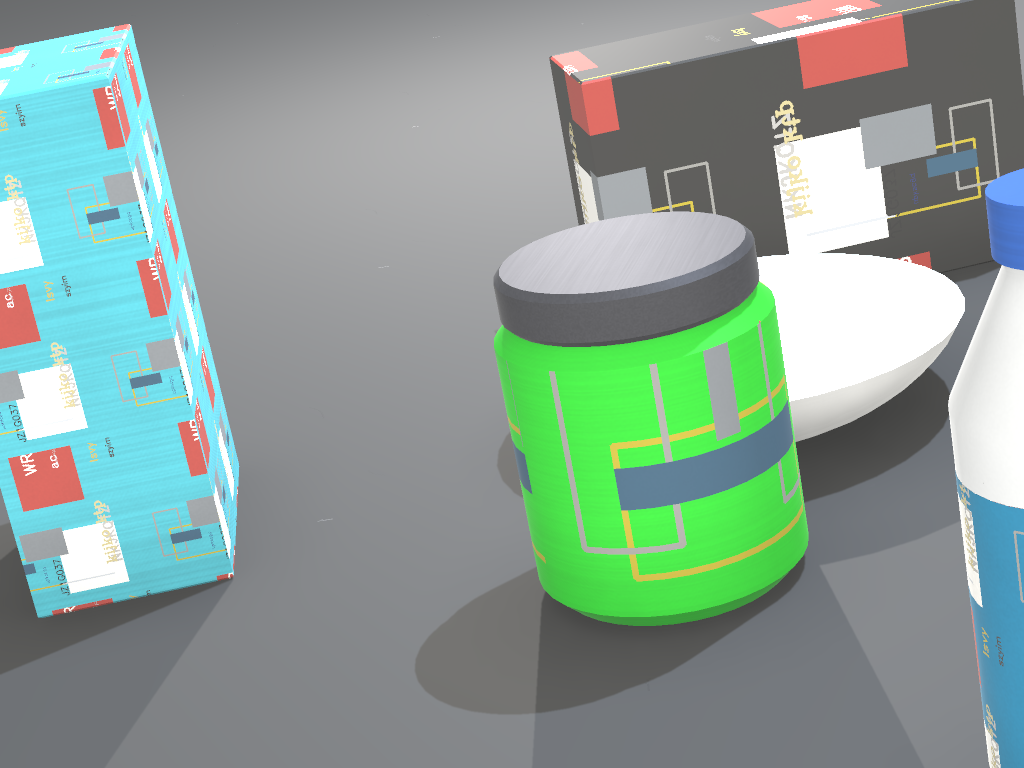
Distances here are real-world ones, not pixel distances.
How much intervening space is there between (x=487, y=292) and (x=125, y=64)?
272 millimetres

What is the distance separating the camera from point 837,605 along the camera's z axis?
0.557m

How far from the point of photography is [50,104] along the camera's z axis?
59.3cm

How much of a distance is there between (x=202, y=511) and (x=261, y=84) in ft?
2.780

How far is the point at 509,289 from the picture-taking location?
55.0cm

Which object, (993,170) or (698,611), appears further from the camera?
(993,170)

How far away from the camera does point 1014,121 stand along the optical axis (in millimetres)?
784

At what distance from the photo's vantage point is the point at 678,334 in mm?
536

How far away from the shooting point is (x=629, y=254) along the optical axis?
558mm

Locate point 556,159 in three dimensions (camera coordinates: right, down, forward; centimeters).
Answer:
(2.4, -11.9, 108.4)

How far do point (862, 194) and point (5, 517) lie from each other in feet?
1.125

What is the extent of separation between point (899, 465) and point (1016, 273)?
246mm

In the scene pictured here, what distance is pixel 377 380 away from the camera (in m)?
0.802

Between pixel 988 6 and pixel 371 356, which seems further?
pixel 371 356

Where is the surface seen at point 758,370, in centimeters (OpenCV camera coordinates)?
(6.6, -0.4, 54.8)

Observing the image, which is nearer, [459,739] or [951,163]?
[459,739]

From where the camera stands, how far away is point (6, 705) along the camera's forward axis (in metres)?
0.592
